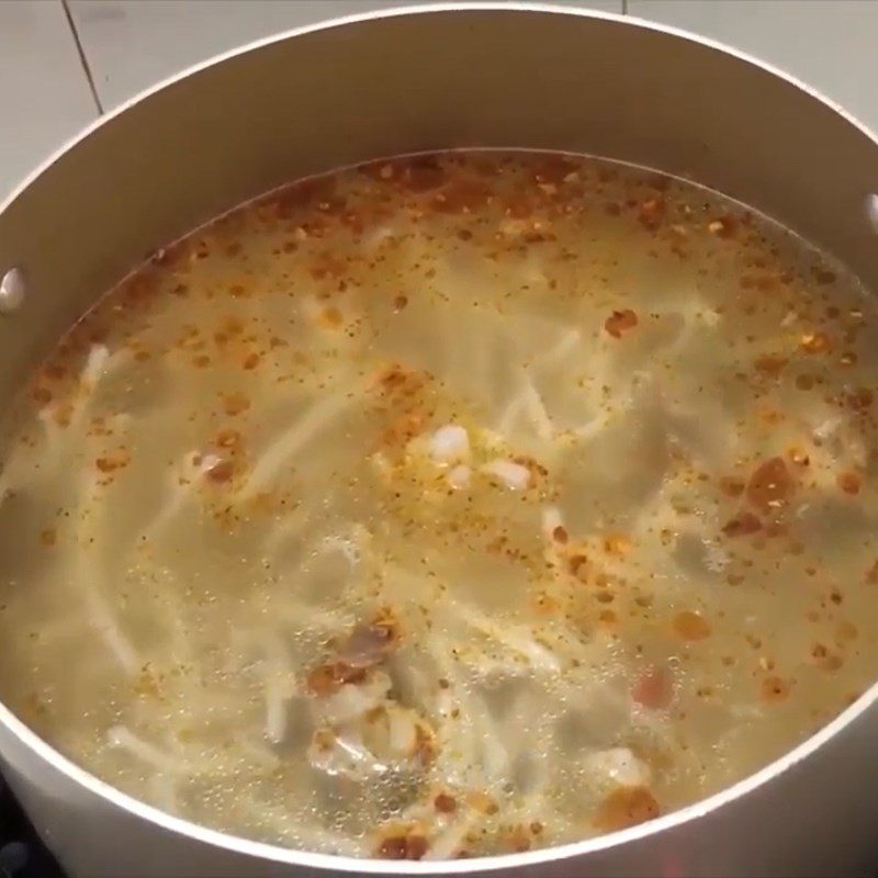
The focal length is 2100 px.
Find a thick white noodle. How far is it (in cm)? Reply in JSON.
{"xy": [299, 438], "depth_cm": 56.5}
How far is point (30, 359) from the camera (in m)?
0.587
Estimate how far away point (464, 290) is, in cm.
59.4
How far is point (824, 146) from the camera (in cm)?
56.3
